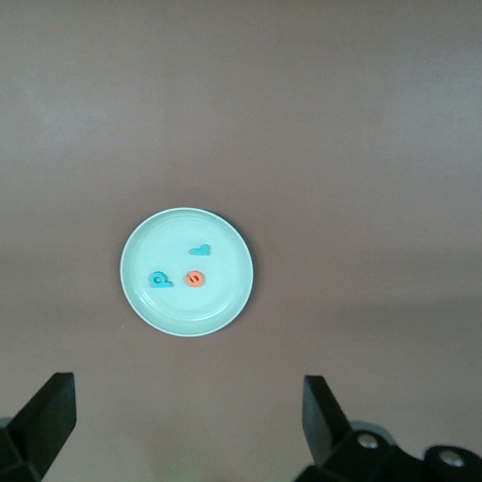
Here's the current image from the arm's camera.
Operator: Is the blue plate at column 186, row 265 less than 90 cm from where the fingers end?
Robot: Yes.
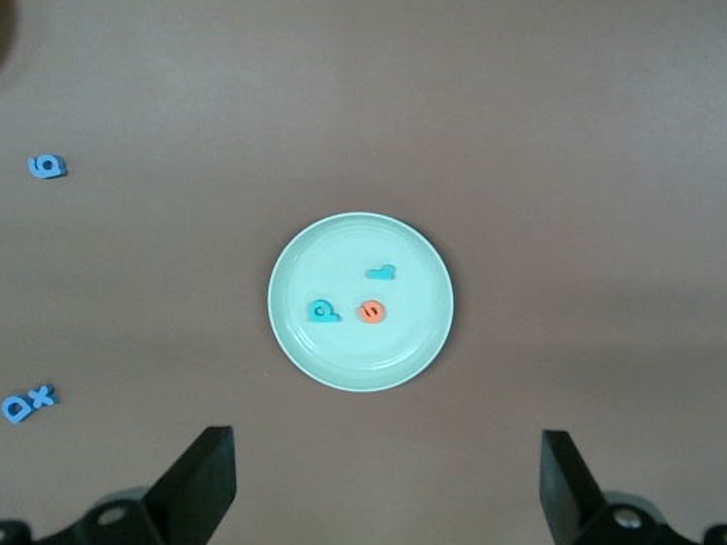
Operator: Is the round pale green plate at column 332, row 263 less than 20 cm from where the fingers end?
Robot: No.
